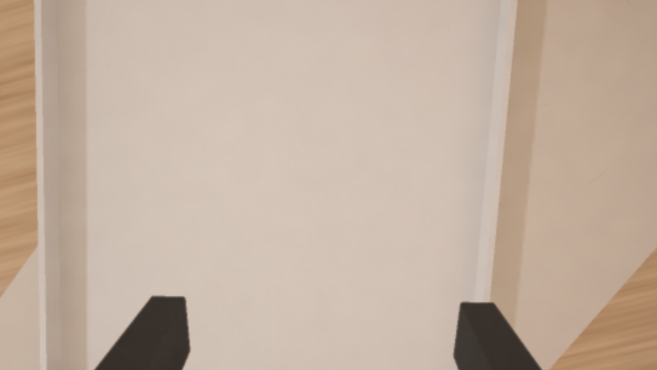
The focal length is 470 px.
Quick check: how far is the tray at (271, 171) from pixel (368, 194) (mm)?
61 mm
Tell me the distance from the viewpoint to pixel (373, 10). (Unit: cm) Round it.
28 cm
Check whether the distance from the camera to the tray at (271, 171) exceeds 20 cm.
Yes
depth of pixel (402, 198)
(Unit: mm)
290 mm
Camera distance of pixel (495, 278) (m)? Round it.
0.30 m
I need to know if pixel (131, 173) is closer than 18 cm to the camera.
No
